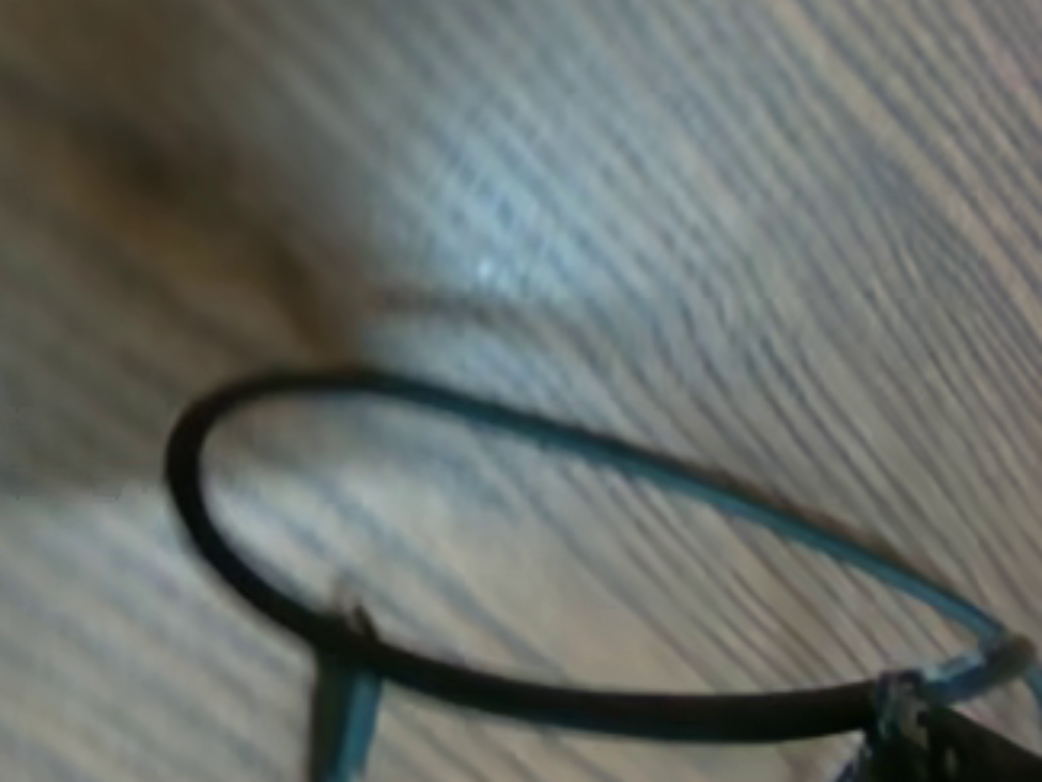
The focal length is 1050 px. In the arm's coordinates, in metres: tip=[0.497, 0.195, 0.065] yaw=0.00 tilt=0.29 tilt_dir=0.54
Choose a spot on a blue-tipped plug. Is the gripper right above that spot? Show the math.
Blue-tipped plug: pixel (344, 687)
Going straight down, the gripper lands at: (248, 444)
Gap right in the image ≈ 0.016 m
Gap up in the image ≈ -0.046 m
Image right, in the arm's axes = (cos(yaw), sin(yaw)) = (cos(0.00), sin(0.00)) = (1.000, 0.000)
Image up, in the arm's axes = (-sin(yaw), cos(yaw)) = (0.000, 1.000)
Move = gap right · image right + gap up · image up = 0.016 · (1.000, 0.000) + (-0.046) · (0.000, 1.000) = (0.016, -0.046) m
Goal = tip + move = (0.497, 0.195) + (0.016, -0.046) = (0.513, 0.149) m
Length of the move = √(0.016² + (-0.046)²) = 0.049 m
Lined up (within 0.02 m)? 0.049 ≥ 0.02, so no
